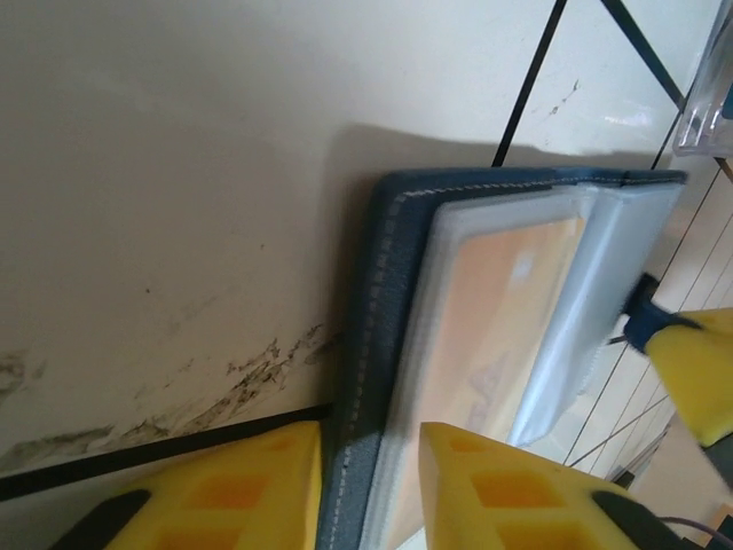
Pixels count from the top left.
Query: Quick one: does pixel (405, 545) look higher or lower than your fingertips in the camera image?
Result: Lower.
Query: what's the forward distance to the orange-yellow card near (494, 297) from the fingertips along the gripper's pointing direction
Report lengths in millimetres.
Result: 18 mm.
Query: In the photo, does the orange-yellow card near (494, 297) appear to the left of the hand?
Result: No.
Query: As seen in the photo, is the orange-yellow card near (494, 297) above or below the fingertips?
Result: Above.
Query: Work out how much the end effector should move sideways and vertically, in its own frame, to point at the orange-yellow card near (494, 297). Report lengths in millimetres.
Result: 27 mm right and 25 mm up.
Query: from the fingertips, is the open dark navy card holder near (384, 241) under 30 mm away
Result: No.
